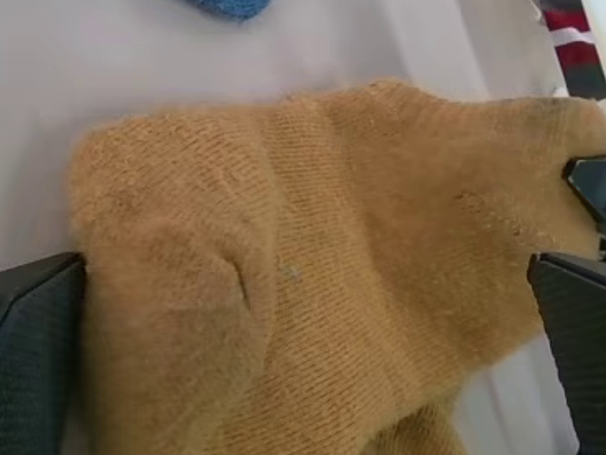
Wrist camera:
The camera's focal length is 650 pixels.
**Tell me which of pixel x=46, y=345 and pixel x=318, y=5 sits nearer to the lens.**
pixel x=46, y=345

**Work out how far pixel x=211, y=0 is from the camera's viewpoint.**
0.143 metres

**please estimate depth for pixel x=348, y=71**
0.202 metres

